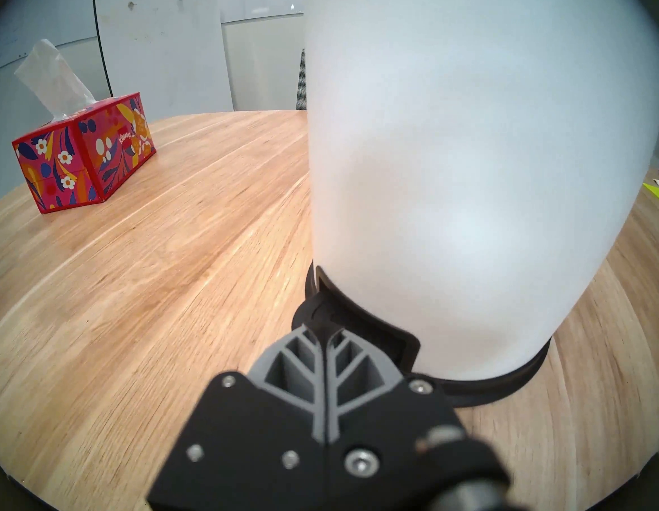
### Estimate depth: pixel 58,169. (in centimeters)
approximately 29.4 cm

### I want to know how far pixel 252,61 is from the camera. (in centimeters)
approximately 231.4 cm

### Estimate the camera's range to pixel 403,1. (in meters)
approximately 0.061 m

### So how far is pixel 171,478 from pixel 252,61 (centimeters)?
approximately 299.8 cm

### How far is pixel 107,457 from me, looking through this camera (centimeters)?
approximately 11.1 cm

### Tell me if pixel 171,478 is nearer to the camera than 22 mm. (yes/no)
no

